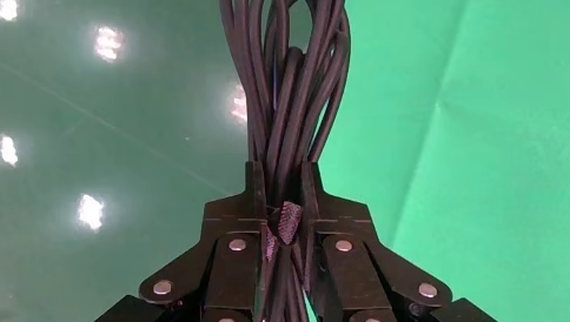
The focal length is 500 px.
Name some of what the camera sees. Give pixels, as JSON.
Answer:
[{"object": "cable", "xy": [289, 58]}]

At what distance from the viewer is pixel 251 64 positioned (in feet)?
0.506

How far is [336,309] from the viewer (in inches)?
4.10

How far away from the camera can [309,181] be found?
0.148m

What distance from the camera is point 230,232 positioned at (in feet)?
0.406

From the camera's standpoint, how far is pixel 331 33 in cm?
15.0
